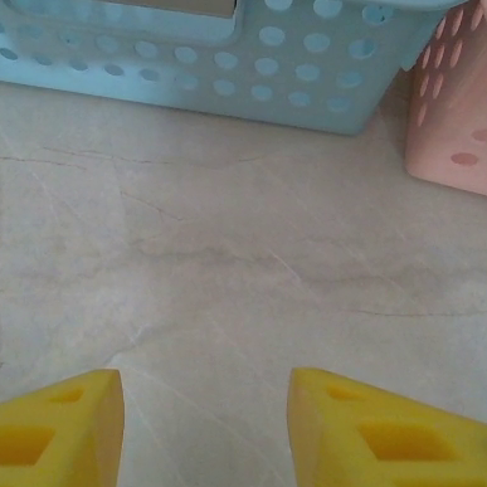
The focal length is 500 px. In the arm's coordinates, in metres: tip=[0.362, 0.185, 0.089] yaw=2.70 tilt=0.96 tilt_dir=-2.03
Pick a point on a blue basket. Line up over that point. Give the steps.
Blue basket: pixel (179, 55)
Going straight down, the gripper lands at: (202, 428)
Gap right in the picture ≈ -0.007 m
Gap up in the picture ≈ 0.120 m
Picture right, in the arm's axes = (cos(yaw), sin(yaw)) = (cos(2.70), sin(2.70)) = (-0.904, 0.427)
Picture up, in the arm's axes = (-sin(yaw), cos(yaw)) = (-0.427, -0.904)
Move = gap right * picture right + gap up * picture up = -0.007 * (-0.904, 0.427) + 0.120 * (-0.427, -0.904) = (-0.045, -0.111) m
Target = tip + move = (0.362, 0.185) + (-0.045, -0.111) = (0.317, 0.074) m
Length of the move = sqrt((-0.045)^2 + (-0.111)^2) = 0.120 m
Already lined up (within 0.02 m)? 0.120 >= 0.02, so no
